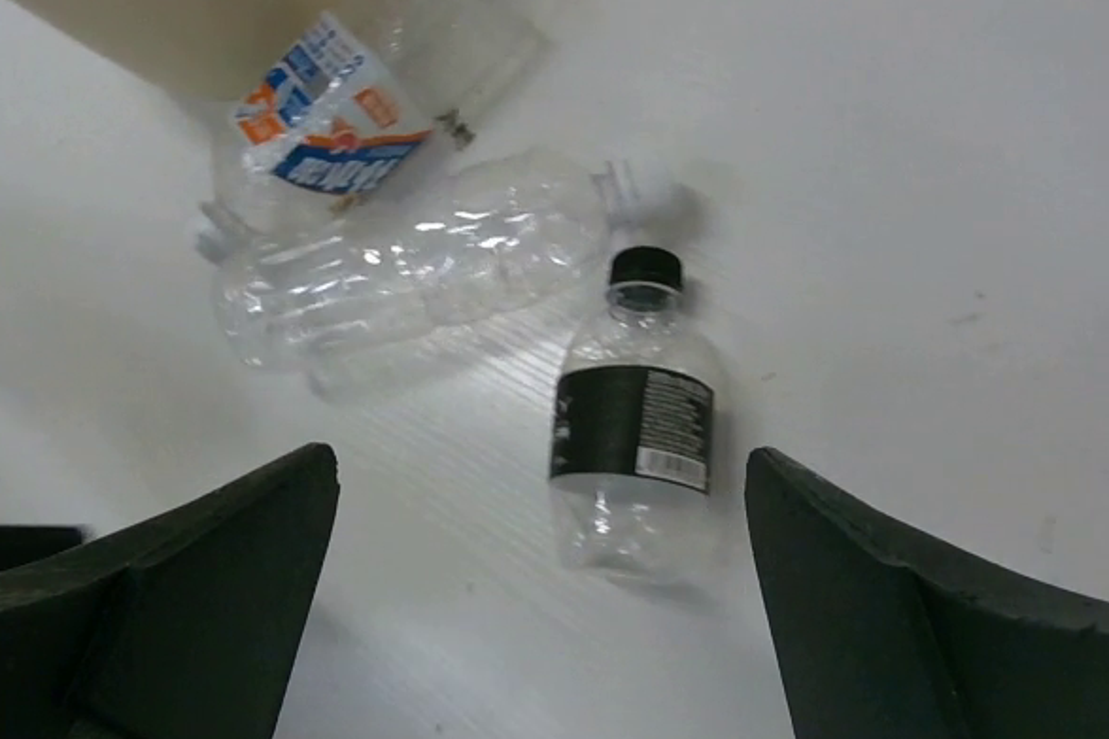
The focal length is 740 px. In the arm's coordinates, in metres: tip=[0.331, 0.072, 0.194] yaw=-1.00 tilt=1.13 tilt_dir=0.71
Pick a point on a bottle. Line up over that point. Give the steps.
Bottle: at (631, 456)
Going straight down, the gripper lands at: (662, 506)
Gap right in the picture: about -0.005 m
Gap up in the picture: about 0.016 m
Picture right, in the arm's axes = (cos(yaw), sin(yaw)) = (cos(-1.00), sin(-1.00)) = (0.540, -0.841)
Picture up, in the arm's axes = (-sin(yaw), cos(yaw)) = (0.841, 0.540)
Move = gap right * picture right + gap up * picture up = -0.005 * (0.540, -0.841) + 0.016 * (0.841, 0.540) = (0.011, 0.013) m
Target = tip + move = (0.331, 0.072) + (0.011, 0.013) = (0.342, 0.085) m
Length of the move = sqrt(0.011^2 + 0.013^2) = 0.017 m
Already lined up (within 0.02 m)? 0.017 < 0.02, so yes
